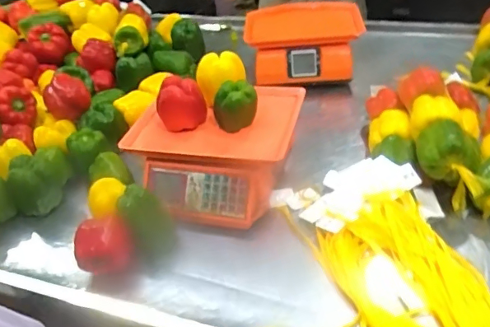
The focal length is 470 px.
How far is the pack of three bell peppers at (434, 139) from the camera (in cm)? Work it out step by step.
Endpoints: (418, 67), (462, 211)
Real size ~ 26.8 cm
Size in the image = sqrt((462 - 418)**2 + (211 - 67)**2) = 151 px
Distance from the camera = focal length * real size / size in the image = 470 * 26.8 / 151 = 83.4 cm
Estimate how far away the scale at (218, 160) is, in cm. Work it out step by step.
Endpoints: (117, 145), (291, 145)
Real size ~ 32.6 cm
Size in the image = 291 - 117 = 174 px
Distance from the camera = focal length * real size / size in the image = 470 * 32.6 / 174 = 88.1 cm
